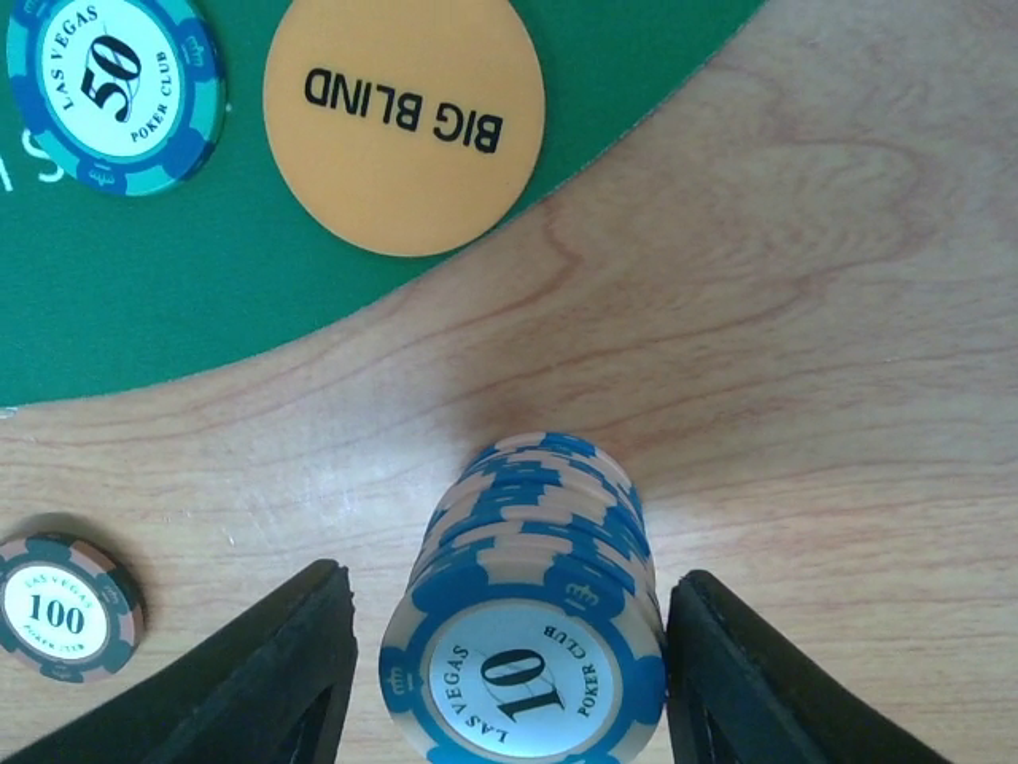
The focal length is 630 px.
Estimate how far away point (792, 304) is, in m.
0.11
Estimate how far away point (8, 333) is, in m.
0.13
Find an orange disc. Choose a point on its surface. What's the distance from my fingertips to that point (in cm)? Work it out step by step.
Where the fingertips would meet: at (516, 601), depth: about 9.5 cm
Orange disc: at (404, 104), depth: about 10.5 cm
Forward = object depth - fingertip depth = 10.5 - 9.5 = 1.0 cm
Right of the fingertips: about -1.9 cm
Down from the fingertips: about -8.1 cm
Total distance = sqrt(forward^2 + right^2 + down^2) = sqrt(1.0^2 + (-1.9)^2 + (-8.1)^2) = 8.4 cm
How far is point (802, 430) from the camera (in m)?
0.12
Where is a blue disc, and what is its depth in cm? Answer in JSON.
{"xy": [118, 88], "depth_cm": 11.0}
